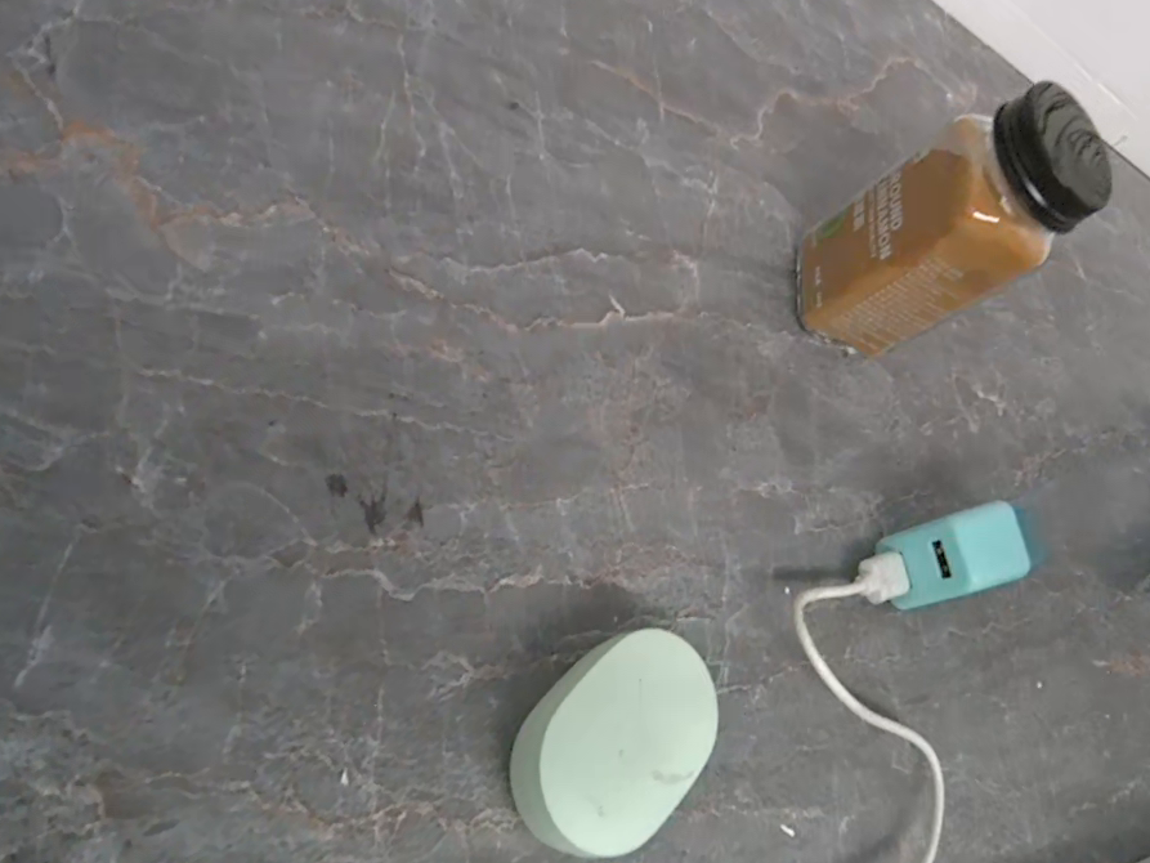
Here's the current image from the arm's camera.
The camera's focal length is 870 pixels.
- Fingers open to 3 centimeters. Is the pale mint-green oval earbud case at 611,746 narrow enough for them?
- Nope
- If the robot picked up the pale mint-green oval earbud case at 611,746, which way would it have to carry it in the image to reach the small teal cube charger, down or up?
- Up
- The pale mint-green oval earbud case at 611,746 doesn't move. Which way, right or left, does the small teal cube charger need to travel in the image to reach it?
- Left
